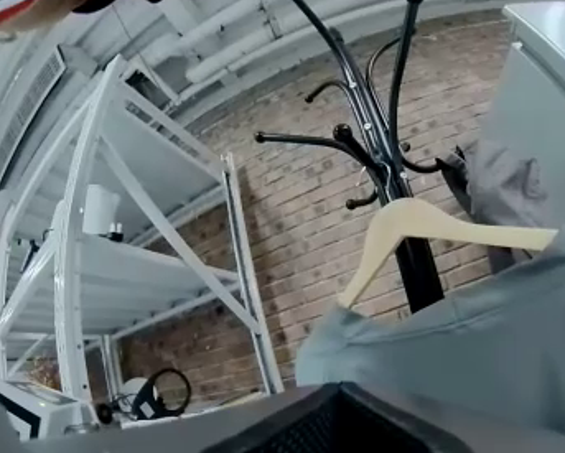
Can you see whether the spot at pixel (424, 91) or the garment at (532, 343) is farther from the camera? spot at pixel (424, 91)
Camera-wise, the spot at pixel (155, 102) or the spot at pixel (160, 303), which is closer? spot at pixel (160, 303)
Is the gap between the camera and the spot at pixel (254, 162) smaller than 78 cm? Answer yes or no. no
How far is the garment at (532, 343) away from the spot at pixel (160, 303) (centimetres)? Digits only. 112.9
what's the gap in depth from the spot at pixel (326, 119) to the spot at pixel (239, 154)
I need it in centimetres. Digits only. 16.5
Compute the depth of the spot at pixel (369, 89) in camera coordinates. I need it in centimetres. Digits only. 40.9
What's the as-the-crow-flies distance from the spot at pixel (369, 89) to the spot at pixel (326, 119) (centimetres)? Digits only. 72.9
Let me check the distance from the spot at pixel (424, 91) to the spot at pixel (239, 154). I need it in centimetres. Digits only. 90.9
